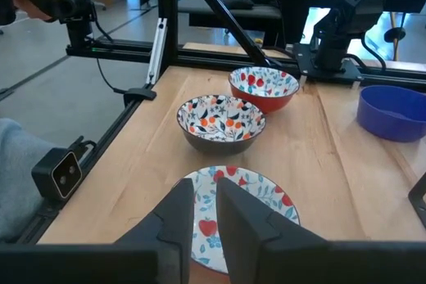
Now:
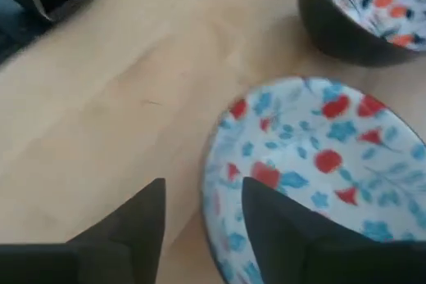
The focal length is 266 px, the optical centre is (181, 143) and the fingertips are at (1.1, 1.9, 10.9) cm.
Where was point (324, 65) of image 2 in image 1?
[218, 161]
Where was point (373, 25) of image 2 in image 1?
[232, 134]
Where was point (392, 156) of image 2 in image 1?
[254, 185]
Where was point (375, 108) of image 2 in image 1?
[234, 169]
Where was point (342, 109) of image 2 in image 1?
[220, 175]
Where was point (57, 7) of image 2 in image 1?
[69, 191]
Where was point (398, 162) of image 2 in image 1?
[257, 187]
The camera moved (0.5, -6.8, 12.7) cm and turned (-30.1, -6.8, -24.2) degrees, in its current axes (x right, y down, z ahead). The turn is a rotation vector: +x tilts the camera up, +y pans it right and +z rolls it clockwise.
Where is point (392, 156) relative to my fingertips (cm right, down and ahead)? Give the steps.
Same point in image 1: (254, 185)
Lens distortion: small
Corrected for the turn = (254, 185) rotated by (30.1, 6.8, 24.2) degrees = (297, 80)
Parallax in x = 297 - 392 = -95 px
Pixels from centre = 297 - 181 = 116 px
Depth = (focal length × move right - pixels from centre × move ahead) / parallax = (266 × 0.5 - 116 × 12.7) / (-95) = (133 - 1473.2) / (-95) = -1340.2 / (-95) = 14.1 cm
Right of the camera = (x - centre x) × depth / focal length = (392 - 181) × 14.1 / 266 = 11.2 cm
Down from the camera = (y - centre y) × depth / focal length = (156 - 143) × 14.1 / 266 = 0.7 cm
From the fingertips = (right, down, depth) - fingertips = (11.2, 0.7, 14.1) - (1.1, 1.9, 10.9) = (10.1, -1.2, 3.2) cm
Between the fingers? no
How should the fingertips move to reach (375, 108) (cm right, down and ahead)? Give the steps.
Same point in image 1: (234, 169)
Lens distortion: small
Corrected for the turn = (234, 169) rotated by (30.1, 6.8, 24.2) degrees = (287, 55)
Parallax in x = 287 - 375 = -88 px
Pixels from centre = 287 - 181 = 106 px
Depth = (focal length × move right - pixels from centre × move ahead) / parallax = (266 × 0.5 - 106 × 12.7) / (-88) = (133 - 1346.2) / (-88) = -1213.2 / (-88) = 13.8 cm
Right of the camera ≈ 10.2 cm
Down from the camera ≈ -1.8 cm
From the fingertips = (right, down, depth) - fingertips = (10.2, -1.8, 13.8) - (1.1, 1.9, 10.9) = (9.1, -3.7, 2.9) cm
Between the fingers? no
